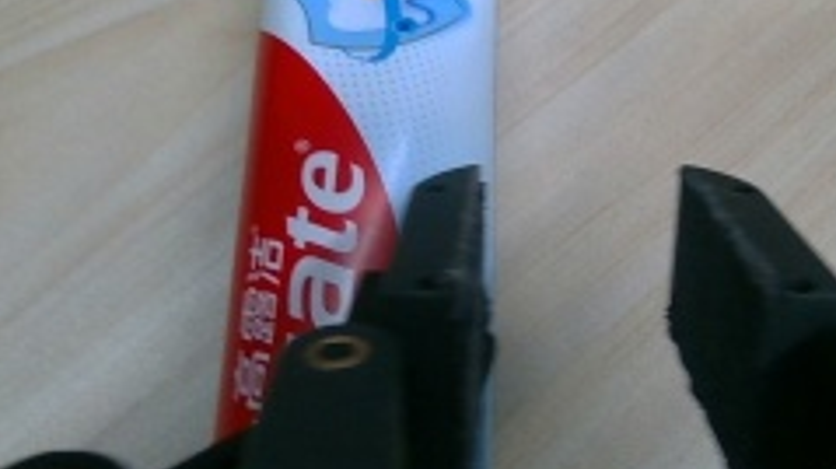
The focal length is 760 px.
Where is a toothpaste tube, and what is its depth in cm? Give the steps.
Position in the image: (372, 103)
Edge pixels: (252, 113), (492, 135)
Apparent size = √((492 − 252)² + (135 − 113)²) = 241 px
True size ≈ 4.2 cm
Distance from the camera = focal length × true size ÷ apparent size = 760 × 4.2 ÷ 241 = 13.2 cm
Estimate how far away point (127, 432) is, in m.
0.125
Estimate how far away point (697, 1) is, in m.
0.181
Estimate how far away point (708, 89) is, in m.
0.171
